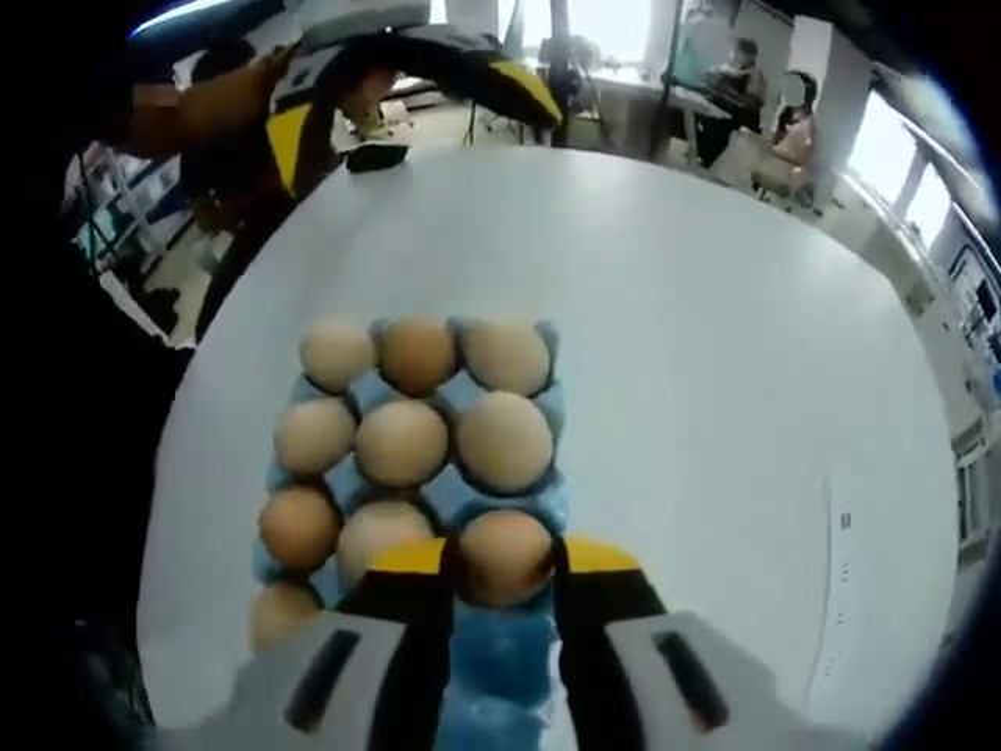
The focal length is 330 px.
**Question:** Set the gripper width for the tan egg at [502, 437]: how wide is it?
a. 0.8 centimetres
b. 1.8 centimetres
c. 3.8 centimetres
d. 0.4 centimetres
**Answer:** c

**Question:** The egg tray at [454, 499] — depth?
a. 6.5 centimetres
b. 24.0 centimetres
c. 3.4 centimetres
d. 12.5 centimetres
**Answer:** d

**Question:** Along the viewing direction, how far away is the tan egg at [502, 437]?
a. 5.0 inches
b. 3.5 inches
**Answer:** a

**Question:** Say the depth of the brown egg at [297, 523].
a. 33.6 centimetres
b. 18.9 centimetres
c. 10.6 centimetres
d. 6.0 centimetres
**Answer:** c

